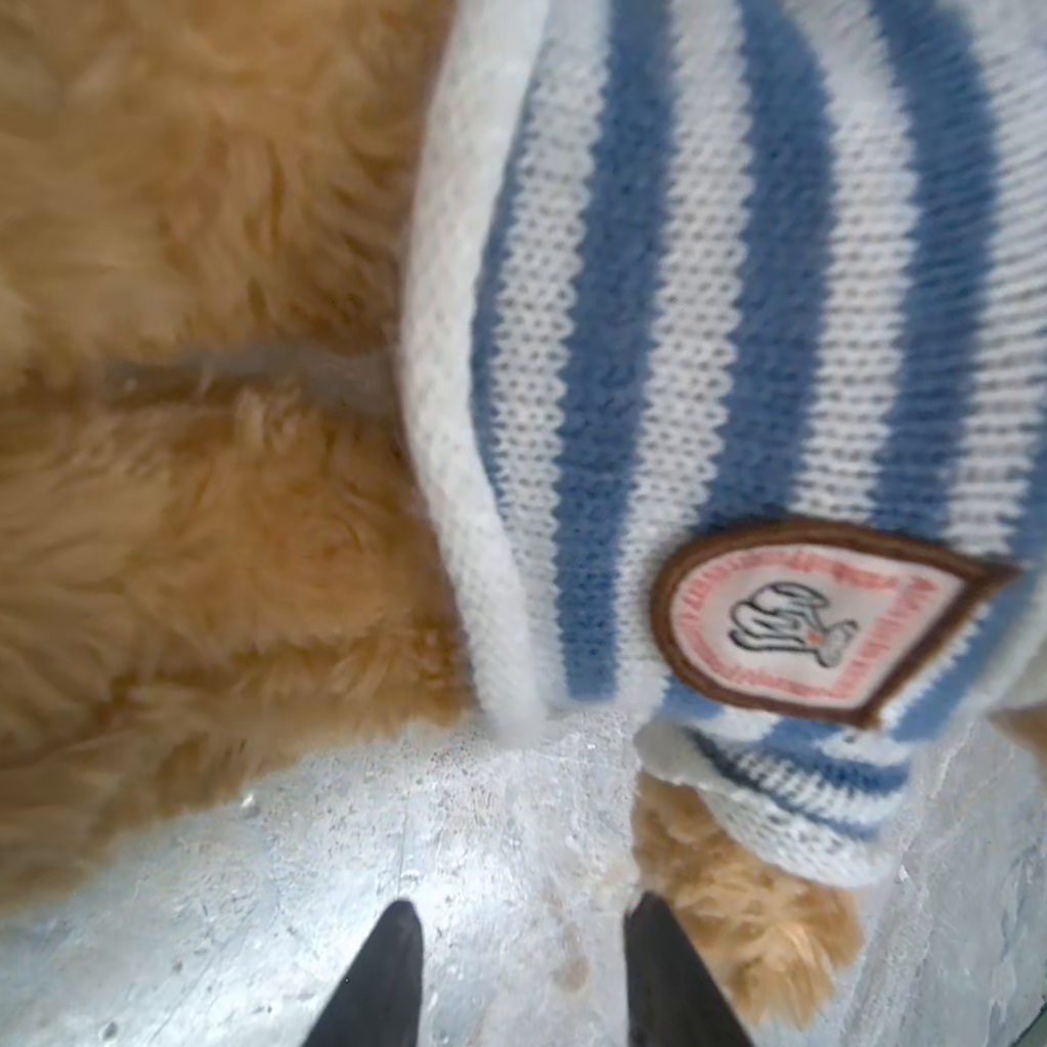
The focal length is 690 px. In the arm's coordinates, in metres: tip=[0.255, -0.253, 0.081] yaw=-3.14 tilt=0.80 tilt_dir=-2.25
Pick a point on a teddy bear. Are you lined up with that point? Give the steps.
Teddy bear: pixel (171, 221)
Going straight down, the gripper lands at: (334, 817)
Error right in the image ≈ -0.049 m
Error up in the image ≈ 0.077 m
Image right, in the arm's axes = (cos(yaw), sin(yaw)) = (cos(-3.14), sin(-3.14)) = (-1.000, -0.002)
Image up, in the arm's axes = (-sin(yaw), cos(yaw)) = (0.002, -1.000)
Move = error right × image right + error up × image up = -0.049 × (-1.000, -0.002) + 0.077 × (0.002, -1.000) = (0.049, -0.077) m
Goal = tip + move = (0.255, -0.253) + (0.049, -0.077) = (0.304, -0.330) m
Length of the move = √(0.049² + (-0.077)²) = 0.091 m
Lined up (within 0.02 m)? 0.091 ≥ 0.02, so no
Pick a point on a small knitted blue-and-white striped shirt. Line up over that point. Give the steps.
Small knitted blue-and-white striped shirt: pixel (839, 204)
Going straight down, the gripper lands at: (334, 817)
Error right in the image ≈ 0.001 m
Error up in the image ≈ 0.075 m
Image right, in the arm's axes = (cos(yaw), sin(yaw)) = (cos(-3.14), sin(-3.14)) = (-1.000, -0.002)
Image up, in the arm's axes = (-sin(yaw), cos(yaw)) = (0.002, -1.000)
Move = error right × image right + error up × image up = 0.001 × (-1.000, -0.002) + 0.075 × (0.002, -1.000) = (-0.001, -0.075) m
Goal = tip + move = (0.255, -0.253) + (-0.001, -0.075) = (0.254, -0.328) m
Length of the move = √((-0.001)² + (-0.075)²) = 0.075 m
Lined up before the move (within 0.02 m)? 0.075 ≥ 0.02, so no
